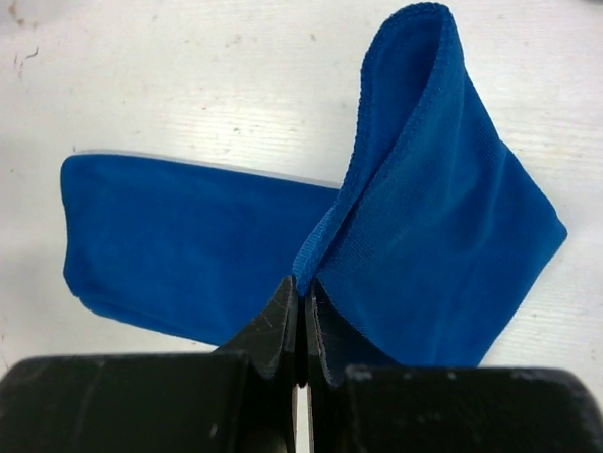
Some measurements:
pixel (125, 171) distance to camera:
34.0 cm
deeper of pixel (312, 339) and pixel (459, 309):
pixel (459, 309)
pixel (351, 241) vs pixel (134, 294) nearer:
pixel (351, 241)
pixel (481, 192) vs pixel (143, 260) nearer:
pixel (481, 192)
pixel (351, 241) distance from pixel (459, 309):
15.2 cm
